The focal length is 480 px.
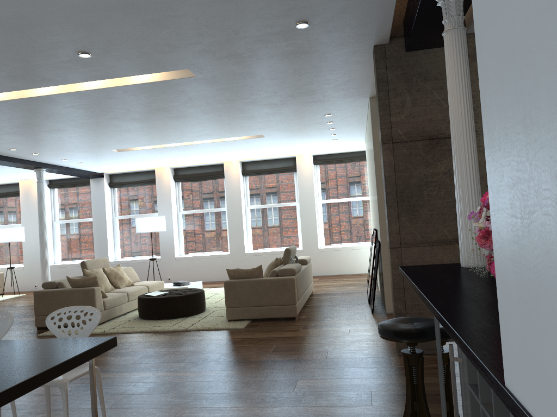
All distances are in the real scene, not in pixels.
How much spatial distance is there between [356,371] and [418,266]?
1195 millimetres

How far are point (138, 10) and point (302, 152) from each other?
317 inches

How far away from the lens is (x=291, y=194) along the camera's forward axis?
12.3 m

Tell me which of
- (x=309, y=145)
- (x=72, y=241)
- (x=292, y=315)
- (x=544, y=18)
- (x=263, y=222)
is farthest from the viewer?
(x=72, y=241)

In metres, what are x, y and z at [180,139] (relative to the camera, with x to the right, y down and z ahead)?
(-1.77, -1.26, 8.74)

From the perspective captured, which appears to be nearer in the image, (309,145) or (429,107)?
(429,107)

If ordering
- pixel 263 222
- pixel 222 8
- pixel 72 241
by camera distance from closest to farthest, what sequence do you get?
pixel 222 8
pixel 263 222
pixel 72 241

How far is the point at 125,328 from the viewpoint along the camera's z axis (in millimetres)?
6757

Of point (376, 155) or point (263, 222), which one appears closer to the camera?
point (376, 155)

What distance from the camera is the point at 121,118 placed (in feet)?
22.5

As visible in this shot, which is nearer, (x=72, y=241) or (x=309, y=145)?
(x=309, y=145)

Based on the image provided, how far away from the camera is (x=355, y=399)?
354cm

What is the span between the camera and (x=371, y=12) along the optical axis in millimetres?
3936

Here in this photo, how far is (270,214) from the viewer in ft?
40.4

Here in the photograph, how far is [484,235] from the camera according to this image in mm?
1758

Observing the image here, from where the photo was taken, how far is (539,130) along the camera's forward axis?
2.47 ft

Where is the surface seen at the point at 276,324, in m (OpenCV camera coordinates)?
(-0.03, 1.54, 6.39)

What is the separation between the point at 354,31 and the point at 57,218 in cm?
1143

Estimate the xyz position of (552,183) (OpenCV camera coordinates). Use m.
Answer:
(0.41, -0.04, 0.72)

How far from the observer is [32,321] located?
8.03 m

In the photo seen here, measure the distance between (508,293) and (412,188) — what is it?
3.72 metres

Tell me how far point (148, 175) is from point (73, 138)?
4.79 m

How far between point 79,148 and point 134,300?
303 cm
